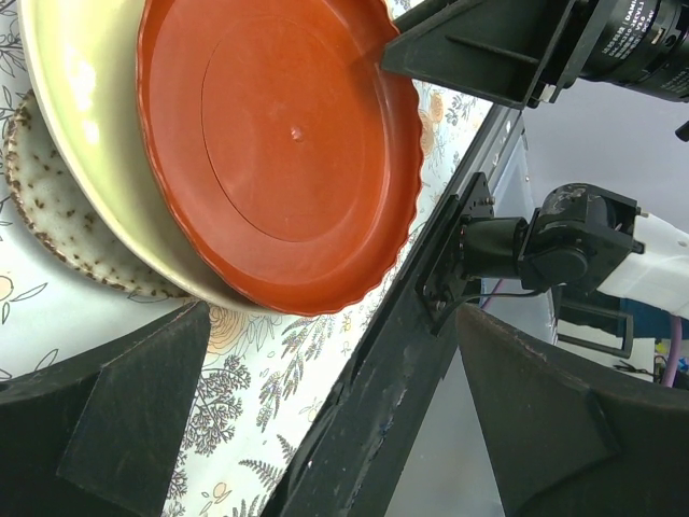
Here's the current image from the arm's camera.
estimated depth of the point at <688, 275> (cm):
33
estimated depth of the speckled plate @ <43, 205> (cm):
14
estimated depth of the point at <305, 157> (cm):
21
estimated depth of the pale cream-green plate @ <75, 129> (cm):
13
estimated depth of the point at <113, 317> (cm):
17
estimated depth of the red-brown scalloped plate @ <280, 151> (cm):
20
